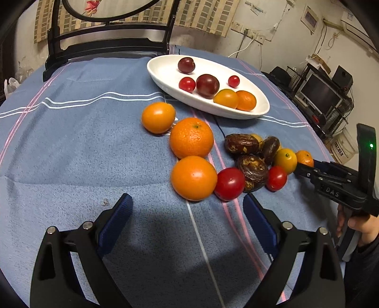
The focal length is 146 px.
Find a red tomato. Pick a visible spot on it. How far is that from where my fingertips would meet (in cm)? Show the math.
Where the fingertips would meet: at (187, 193), depth ~ 13.1 cm
Red tomato: at (230, 184), depth ~ 12.3 cm
Forward = object depth - fingertip depth = 12.3 - 13.1 = -0.8 cm
Right of the fingertips ~ 3.8 cm
Down from the fingertips ~ -1.0 cm
Total distance = sqrt(forward**2 + right**2 + down**2) = sqrt((-0.8)**2 + 3.8**2 + (-1.0)**2) = 4.0 cm
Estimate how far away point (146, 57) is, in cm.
33.2
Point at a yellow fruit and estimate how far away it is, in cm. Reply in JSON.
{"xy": [285, 160], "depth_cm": 15.8}
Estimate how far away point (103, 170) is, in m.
0.123
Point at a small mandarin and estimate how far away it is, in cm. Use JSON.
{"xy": [247, 100], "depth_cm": 21.9}
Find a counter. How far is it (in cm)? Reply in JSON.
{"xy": [71, 147], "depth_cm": 12.4}
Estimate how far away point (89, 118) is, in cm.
15.4
